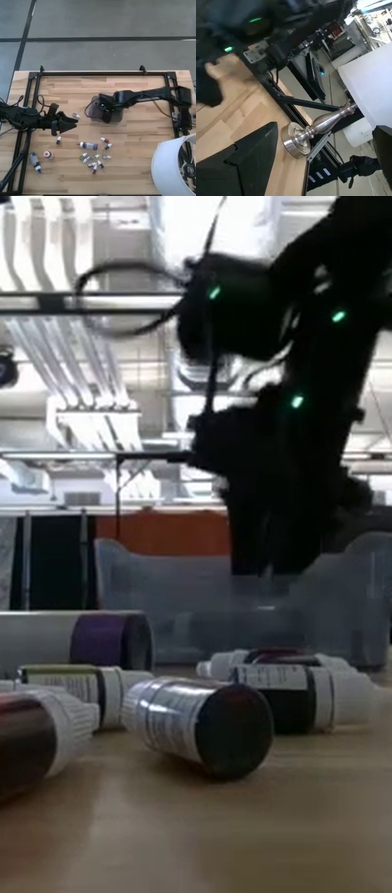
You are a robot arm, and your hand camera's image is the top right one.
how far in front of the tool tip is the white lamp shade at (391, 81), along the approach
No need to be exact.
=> 13 in.
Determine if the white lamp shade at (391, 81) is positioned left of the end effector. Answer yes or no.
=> No.
